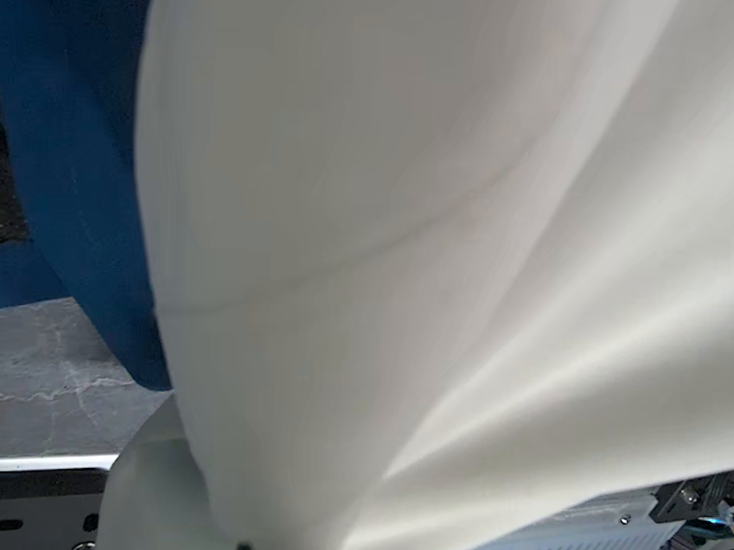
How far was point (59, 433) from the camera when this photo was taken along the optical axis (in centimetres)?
21.3

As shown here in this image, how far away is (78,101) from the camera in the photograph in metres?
0.15

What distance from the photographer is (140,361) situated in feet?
0.66

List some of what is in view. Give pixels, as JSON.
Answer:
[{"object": "cream jacket", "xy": [519, 84]}]

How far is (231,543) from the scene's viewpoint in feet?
0.29

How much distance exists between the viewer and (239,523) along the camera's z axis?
85 millimetres

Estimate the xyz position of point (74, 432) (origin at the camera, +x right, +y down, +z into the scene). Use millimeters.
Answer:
(-114, 57, 215)

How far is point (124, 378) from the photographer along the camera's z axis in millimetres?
211

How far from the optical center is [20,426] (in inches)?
8.00

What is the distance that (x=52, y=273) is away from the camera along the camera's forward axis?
0.17 metres
